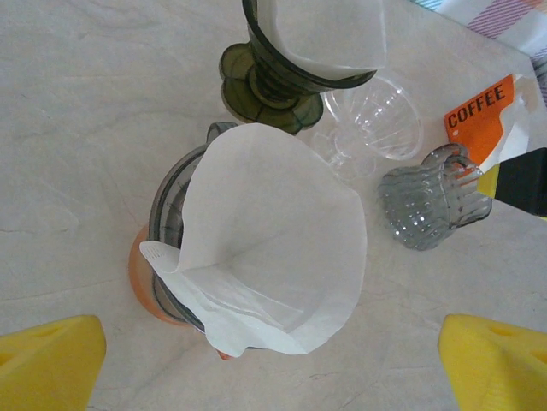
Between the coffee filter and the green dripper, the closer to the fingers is the coffee filter.
